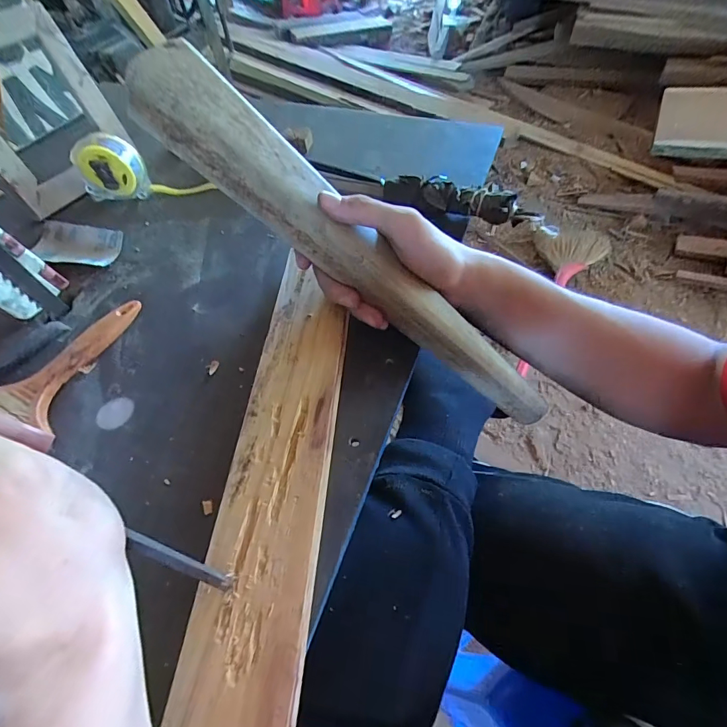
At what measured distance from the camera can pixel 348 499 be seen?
263 millimetres

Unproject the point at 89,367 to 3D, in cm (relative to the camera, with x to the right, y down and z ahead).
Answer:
(-22.2, 0.3, 33.2)

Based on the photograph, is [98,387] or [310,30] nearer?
[98,387]

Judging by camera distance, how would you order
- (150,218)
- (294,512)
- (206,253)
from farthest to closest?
(150,218)
(206,253)
(294,512)

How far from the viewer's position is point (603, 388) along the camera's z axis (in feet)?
1.161

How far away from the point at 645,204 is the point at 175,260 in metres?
1.606

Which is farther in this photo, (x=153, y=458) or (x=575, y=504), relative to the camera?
(x=575, y=504)

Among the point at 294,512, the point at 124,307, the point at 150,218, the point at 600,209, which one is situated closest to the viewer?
the point at 294,512

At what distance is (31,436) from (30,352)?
247 millimetres

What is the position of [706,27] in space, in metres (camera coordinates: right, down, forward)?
(1.065, -1.042, 1.268)

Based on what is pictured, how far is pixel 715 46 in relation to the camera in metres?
1.355

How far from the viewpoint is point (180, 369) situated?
326 mm

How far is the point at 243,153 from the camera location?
0.254m

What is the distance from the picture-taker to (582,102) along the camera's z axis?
1.706 meters

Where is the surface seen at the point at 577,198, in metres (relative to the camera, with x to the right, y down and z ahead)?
(0.806, -0.621, 1.545)

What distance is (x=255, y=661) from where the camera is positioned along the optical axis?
0.650ft

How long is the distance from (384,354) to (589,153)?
179.0cm

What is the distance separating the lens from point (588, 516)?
0.403 meters

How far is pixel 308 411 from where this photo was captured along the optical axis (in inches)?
10.79

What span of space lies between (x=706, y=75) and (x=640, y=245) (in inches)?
25.70

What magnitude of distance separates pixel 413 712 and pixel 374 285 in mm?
294

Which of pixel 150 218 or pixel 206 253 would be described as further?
pixel 150 218

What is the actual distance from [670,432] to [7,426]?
0.447m
